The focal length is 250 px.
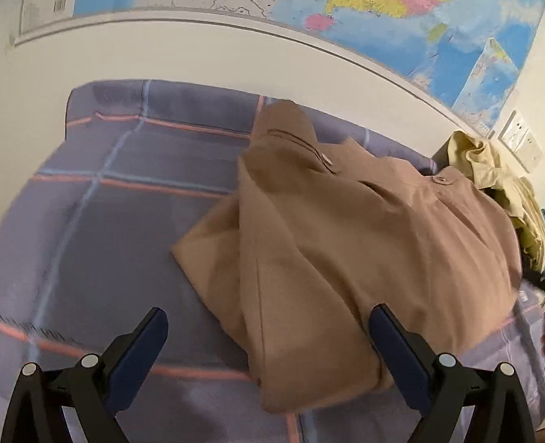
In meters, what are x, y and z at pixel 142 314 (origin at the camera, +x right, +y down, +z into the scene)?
(-0.073, 0.051, 0.119)

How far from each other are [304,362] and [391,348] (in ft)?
0.13

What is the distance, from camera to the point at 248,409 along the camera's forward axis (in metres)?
0.10

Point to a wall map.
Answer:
[347,3]

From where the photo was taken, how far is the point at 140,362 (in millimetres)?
72

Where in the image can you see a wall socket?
[517, 137]

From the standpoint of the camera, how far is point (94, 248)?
134 millimetres

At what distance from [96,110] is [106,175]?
16.9 centimetres

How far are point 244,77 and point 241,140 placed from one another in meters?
0.09

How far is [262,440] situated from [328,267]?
101mm

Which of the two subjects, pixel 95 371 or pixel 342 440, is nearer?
pixel 95 371

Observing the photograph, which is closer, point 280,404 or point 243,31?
point 280,404

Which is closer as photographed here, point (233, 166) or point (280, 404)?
point (280, 404)

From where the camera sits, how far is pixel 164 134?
0.25m

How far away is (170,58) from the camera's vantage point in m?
0.26

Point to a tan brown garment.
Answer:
(347, 243)

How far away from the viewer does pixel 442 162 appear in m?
0.38

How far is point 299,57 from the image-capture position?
271mm

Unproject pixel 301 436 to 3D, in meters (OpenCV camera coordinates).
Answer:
(0.017, 0.114, 0.095)

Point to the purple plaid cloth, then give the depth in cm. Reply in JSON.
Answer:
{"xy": [116, 211], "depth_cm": 15.9}

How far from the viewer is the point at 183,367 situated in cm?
10.7
